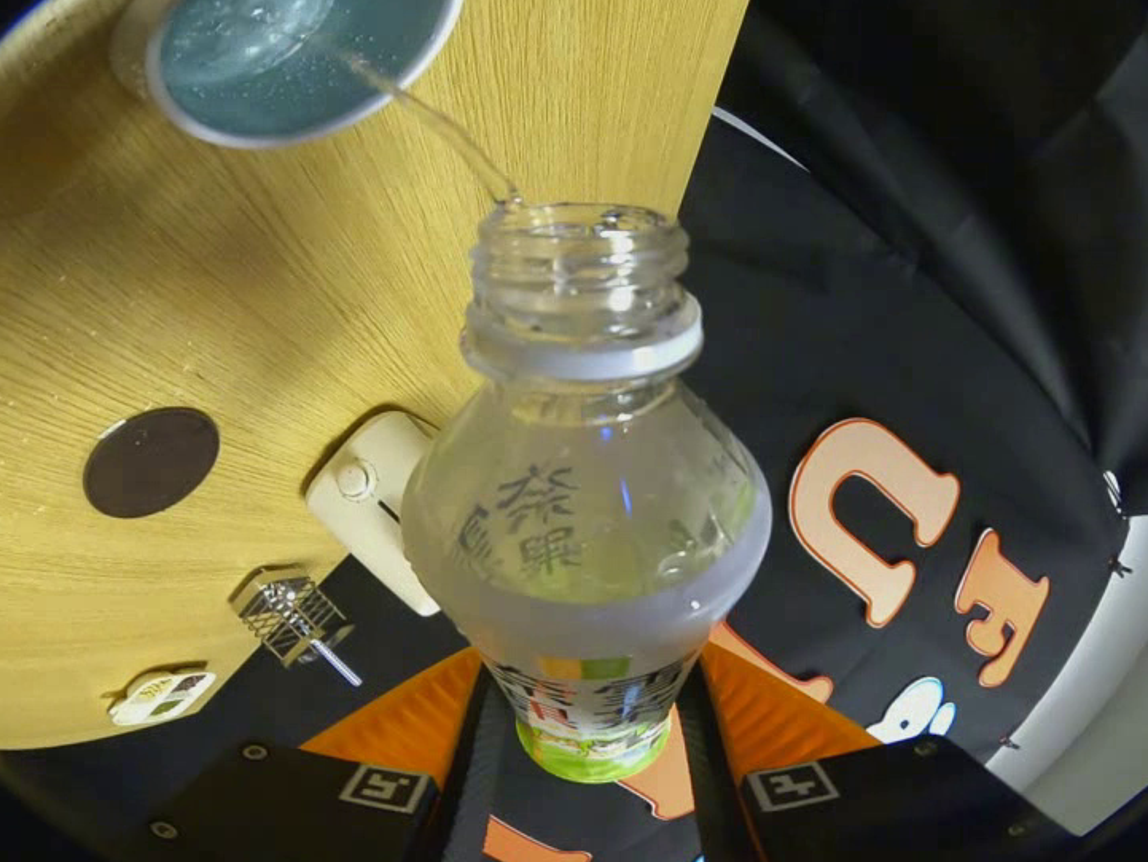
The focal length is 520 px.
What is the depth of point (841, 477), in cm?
74.4
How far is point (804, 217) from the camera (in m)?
0.877
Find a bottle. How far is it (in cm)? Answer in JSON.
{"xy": [585, 494], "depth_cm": 7.3}
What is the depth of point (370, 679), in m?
0.553
